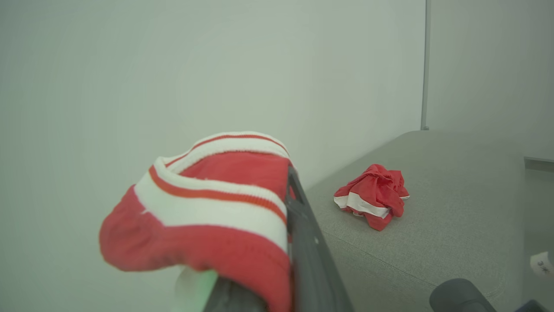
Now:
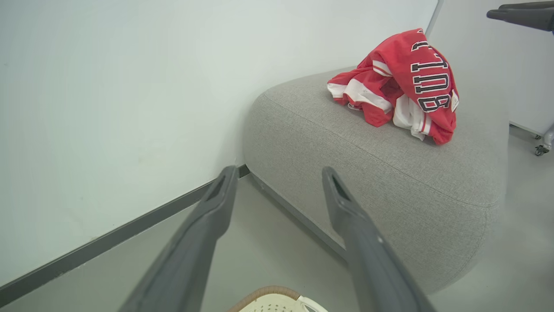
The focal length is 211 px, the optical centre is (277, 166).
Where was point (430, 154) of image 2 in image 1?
[428, 252]
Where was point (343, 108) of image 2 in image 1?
[350, 216]
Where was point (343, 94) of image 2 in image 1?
[347, 206]
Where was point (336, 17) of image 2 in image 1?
[333, 132]
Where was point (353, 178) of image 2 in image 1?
[370, 281]
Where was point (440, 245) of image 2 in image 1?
out of view
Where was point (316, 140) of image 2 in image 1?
[333, 249]
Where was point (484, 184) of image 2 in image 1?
[483, 274]
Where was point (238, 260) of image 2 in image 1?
out of view
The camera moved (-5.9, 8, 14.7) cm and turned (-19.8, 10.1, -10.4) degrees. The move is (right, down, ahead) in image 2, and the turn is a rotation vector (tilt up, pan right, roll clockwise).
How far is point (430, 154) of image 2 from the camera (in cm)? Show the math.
Match in image 1: (428, 252)
Lens distortion: small
Without the rotation = (428, 252) rotated by (19.8, -10.1, 10.4) degrees = (359, 189)
Parallax in x = 359 - 430 = -71 px
Pixels from centre = 359 - 277 = 82 px
Depth = (focal length * move right - pixels from centre * move ahead) / parallax = (211 * (-5.9) - 82 * 14.7) / (-71) = (-1244.9 - 1205.4) / (-71) = -2450.3 / (-71) = 34.5 cm
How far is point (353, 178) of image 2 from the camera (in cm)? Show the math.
Match in image 1: (370, 281)
Lens distortion: small
Without the rotation = (370, 281) rotated by (19.8, -10.1, 10.4) degrees = (308, 205)
Parallax in x = 308 - 353 = -45 px
Pixels from centre = 308 - 277 = 31 px
Depth = (focal length * move right - pixels from centre * move ahead) / parallax = (211 * (-5.9) - 31 * 14.7) / (-45) = (-1244.9 - 455.7) / (-45) = -1700.6 / (-45) = 37.8 cm
